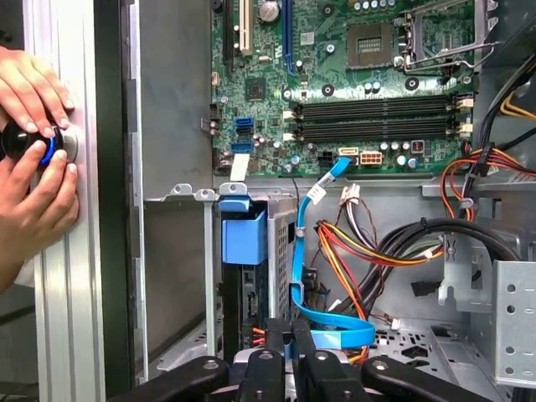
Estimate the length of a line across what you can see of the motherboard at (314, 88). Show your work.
Real span ≈ 24.6 cm
Edge pixels: (212, 88), (474, 88)
Apparent span = 474 - 212 = 262 px
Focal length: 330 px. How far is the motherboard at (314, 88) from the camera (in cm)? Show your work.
Depth = focal length * real span / apparent span = 330 * 24.6 / 262 = 31.0 cm
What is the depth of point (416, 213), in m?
0.31
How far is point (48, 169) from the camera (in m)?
0.38
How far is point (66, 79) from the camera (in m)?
0.41
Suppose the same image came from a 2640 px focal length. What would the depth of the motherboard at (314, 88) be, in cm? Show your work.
Depth = focal length * real span / apparent span = 2640 * 24.6 / 262 = 247.9 cm
